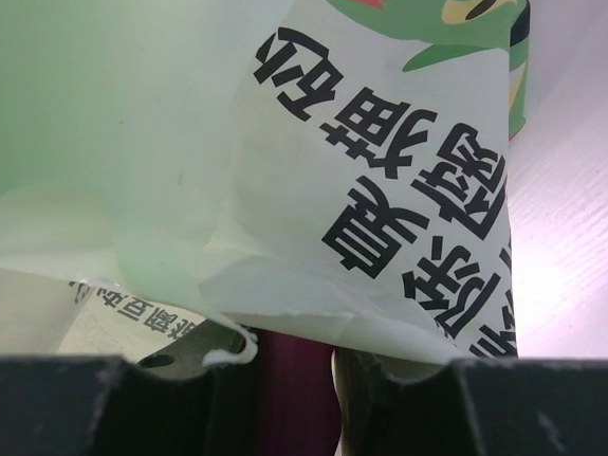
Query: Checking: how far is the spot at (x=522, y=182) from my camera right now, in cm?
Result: Looks like 24.4 centimeters.
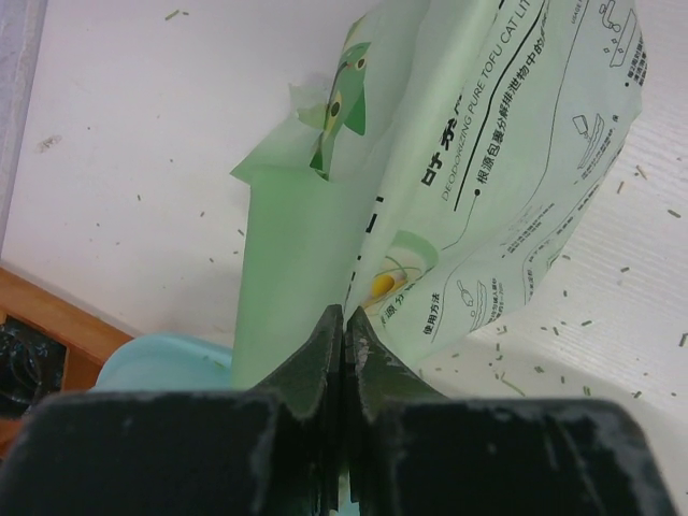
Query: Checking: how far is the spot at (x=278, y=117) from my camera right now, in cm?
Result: Looks like 33.9 centimeters.
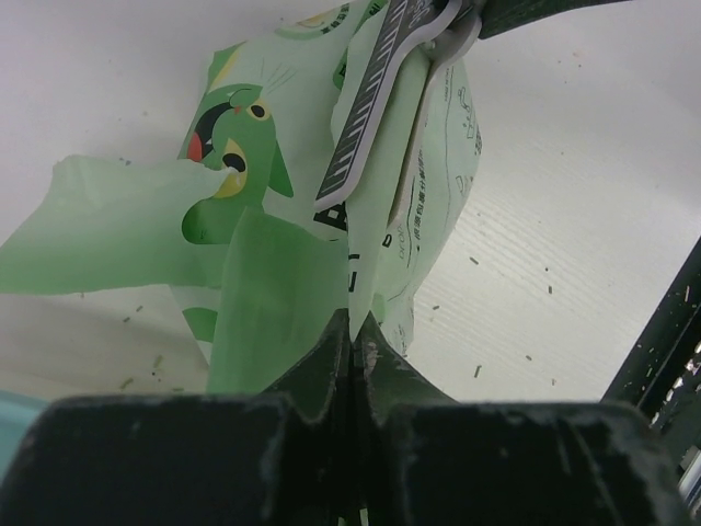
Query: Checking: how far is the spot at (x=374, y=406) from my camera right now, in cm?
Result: Looks like 7.1 centimeters.
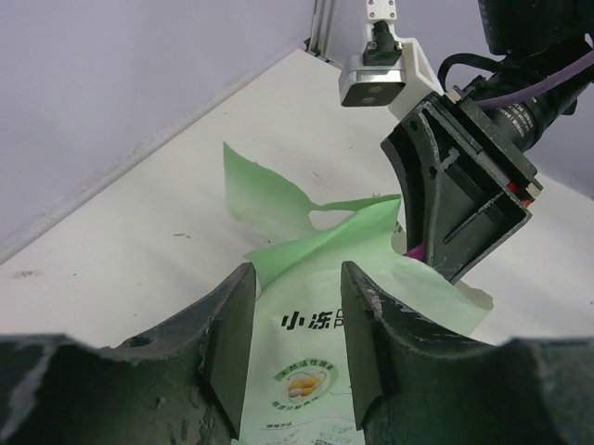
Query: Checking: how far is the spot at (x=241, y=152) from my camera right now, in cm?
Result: Looks like 60.5 centimeters.
